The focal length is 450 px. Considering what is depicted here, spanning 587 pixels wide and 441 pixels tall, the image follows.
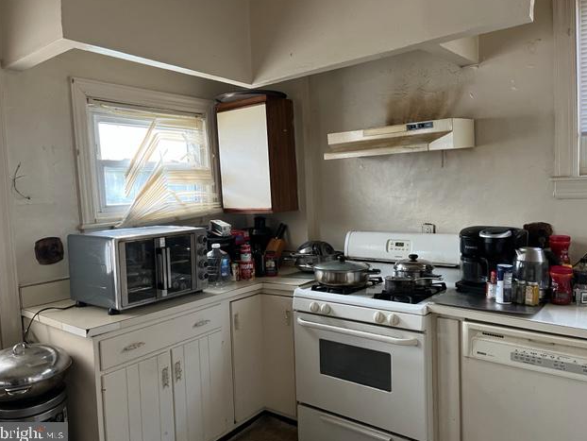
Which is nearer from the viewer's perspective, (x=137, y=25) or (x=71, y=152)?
(x=137, y=25)

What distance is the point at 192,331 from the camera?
92.7 inches

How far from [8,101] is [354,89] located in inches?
77.8

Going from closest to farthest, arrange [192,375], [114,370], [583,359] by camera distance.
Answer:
1. [583,359]
2. [114,370]
3. [192,375]

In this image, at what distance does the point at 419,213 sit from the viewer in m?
2.77

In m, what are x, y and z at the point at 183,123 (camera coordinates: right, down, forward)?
(-0.74, -0.65, 3.01)

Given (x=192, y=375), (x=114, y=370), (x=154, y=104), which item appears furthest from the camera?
(x=154, y=104)

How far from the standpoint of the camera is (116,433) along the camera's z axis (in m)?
2.01

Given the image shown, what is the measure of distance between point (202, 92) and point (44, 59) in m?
1.21

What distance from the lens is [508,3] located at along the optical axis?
66.9 inches

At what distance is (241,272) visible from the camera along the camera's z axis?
2840 millimetres

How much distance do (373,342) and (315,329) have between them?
13.4 inches

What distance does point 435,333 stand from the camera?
6.84 feet

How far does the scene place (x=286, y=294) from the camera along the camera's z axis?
8.67 ft

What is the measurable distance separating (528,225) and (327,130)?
143 cm

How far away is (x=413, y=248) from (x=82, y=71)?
213cm

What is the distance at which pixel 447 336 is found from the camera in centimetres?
205

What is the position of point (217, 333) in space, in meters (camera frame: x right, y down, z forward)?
(-0.42, 0.63, 2.50)

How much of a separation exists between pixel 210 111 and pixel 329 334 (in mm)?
1791

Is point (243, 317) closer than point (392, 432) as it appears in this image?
No

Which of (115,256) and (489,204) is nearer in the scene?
(115,256)

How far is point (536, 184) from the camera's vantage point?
233cm

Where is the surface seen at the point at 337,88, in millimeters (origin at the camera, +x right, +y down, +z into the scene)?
(299, -901, 3066)
